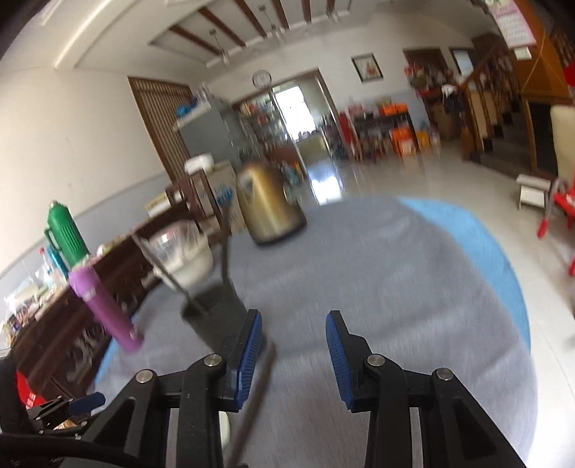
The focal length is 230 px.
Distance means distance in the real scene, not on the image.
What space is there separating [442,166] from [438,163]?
0.544 feet

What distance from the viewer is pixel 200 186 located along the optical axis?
66.78 inches

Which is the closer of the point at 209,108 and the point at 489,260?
the point at 489,260

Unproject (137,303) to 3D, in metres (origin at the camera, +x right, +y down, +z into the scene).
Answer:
(-0.480, 0.212, 0.614)

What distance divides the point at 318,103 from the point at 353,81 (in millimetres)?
832

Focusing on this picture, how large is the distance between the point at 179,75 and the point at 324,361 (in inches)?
167.33

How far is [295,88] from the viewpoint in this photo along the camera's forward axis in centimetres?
392.9

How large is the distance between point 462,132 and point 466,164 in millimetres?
441

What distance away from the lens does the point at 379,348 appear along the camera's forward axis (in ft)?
0.743

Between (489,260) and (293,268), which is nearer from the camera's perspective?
(489,260)

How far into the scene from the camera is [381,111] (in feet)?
10.752

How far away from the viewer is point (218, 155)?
2837 mm

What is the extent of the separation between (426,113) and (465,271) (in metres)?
4.758

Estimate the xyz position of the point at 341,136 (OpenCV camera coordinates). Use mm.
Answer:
(1009, -1859, 4102)

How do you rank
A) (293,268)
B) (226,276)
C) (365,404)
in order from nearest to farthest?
(365,404) < (293,268) < (226,276)

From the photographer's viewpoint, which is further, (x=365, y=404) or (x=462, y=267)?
(x=462, y=267)

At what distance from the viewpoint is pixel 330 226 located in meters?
0.565

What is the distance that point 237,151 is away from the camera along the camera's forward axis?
9.401 ft

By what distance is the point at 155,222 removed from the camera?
797 millimetres

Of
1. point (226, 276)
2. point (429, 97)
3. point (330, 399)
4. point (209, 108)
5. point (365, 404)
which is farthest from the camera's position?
point (429, 97)

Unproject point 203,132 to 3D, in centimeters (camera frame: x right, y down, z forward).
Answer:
(-108.7, -134.2, 272.8)

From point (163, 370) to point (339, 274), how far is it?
0.354 m

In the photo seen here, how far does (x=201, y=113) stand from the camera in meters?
2.609
